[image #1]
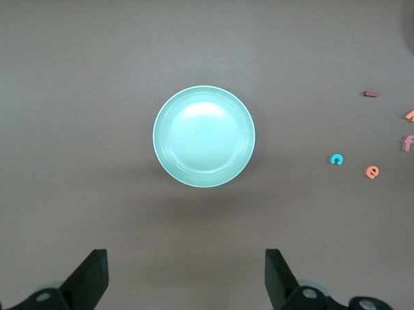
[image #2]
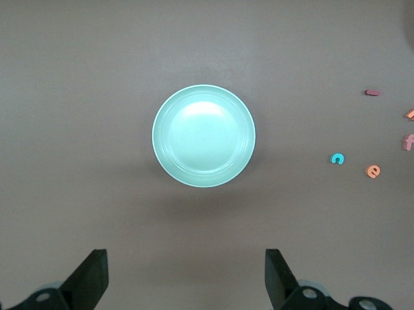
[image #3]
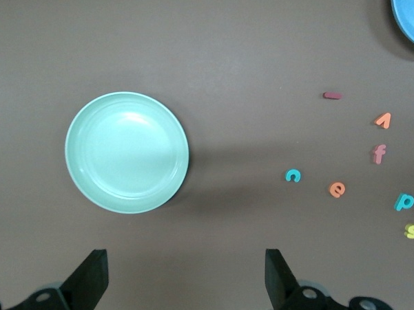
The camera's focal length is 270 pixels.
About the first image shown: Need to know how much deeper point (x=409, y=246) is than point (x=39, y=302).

Around 48.5 cm deeper.

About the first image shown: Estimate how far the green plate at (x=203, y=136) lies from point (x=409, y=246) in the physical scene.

I get 51.1 cm.

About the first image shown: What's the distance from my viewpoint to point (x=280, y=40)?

Estimated at 51.3 cm.

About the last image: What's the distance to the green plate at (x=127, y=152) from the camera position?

Depth: 44.2 cm.

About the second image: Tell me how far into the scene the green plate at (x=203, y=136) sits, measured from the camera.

The depth is 53.0 cm.

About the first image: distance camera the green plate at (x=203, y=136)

The green plate at (x=203, y=136) sits about 53.4 cm away.

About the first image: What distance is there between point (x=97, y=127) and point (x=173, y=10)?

They're about 27.1 cm apart.

